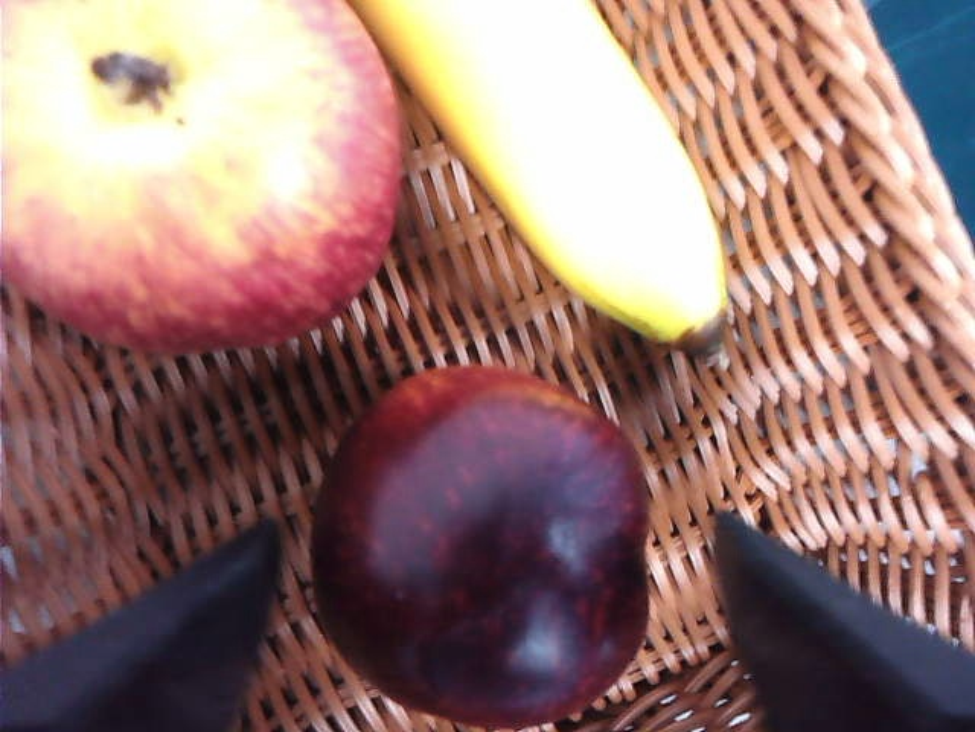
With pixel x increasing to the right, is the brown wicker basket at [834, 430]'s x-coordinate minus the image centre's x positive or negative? positive
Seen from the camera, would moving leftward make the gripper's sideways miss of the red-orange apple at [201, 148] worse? no
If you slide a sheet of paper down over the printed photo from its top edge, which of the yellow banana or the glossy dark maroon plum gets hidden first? the yellow banana
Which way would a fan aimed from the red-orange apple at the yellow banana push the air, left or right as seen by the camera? right
